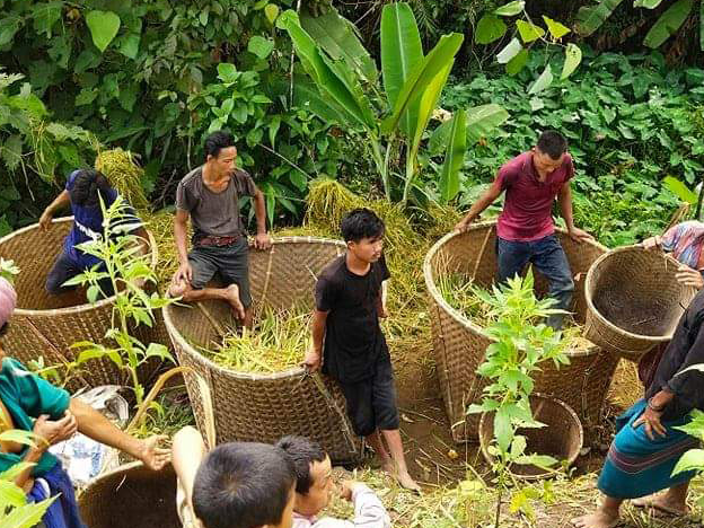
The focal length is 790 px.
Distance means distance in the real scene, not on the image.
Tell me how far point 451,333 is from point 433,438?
0.64 metres

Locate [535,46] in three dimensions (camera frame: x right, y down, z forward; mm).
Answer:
(1595, -1892, 6737)

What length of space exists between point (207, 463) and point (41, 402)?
62 cm

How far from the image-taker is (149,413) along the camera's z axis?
3.80 m

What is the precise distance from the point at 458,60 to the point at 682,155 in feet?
8.21

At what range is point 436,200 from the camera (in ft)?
15.7

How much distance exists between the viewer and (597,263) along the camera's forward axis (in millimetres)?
3641

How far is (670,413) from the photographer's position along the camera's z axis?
8.00ft

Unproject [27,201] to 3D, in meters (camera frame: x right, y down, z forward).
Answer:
(-1.94, -0.38, 4.91)

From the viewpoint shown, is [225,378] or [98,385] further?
[98,385]

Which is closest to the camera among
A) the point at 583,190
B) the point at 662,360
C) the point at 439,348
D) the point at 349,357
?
the point at 662,360

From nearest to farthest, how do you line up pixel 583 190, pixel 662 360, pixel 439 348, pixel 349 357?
pixel 662 360, pixel 349 357, pixel 439 348, pixel 583 190

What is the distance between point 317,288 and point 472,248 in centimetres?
147

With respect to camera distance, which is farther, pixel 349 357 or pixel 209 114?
pixel 209 114

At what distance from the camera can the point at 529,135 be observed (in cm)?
554

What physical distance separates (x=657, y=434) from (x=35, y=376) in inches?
72.8

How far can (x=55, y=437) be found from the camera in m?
2.09

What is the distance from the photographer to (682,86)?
607 cm

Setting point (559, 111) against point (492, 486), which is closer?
point (492, 486)

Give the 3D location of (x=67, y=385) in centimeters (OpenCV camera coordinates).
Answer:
(-133, 57, 384)

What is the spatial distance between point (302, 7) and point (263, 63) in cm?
45

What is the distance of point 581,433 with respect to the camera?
3355 mm

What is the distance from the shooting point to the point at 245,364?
12.4 ft
